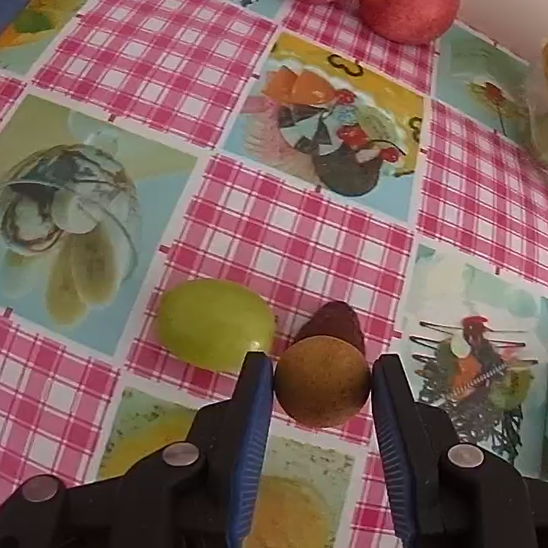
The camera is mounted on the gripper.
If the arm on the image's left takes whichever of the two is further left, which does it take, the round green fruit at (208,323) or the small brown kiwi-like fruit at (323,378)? the round green fruit
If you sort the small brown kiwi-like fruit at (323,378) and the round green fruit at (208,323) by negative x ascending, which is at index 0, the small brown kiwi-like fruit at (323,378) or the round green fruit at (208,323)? the small brown kiwi-like fruit
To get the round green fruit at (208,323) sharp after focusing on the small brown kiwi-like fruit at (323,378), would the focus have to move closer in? no
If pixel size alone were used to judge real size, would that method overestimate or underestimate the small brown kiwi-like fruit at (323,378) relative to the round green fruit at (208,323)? overestimate
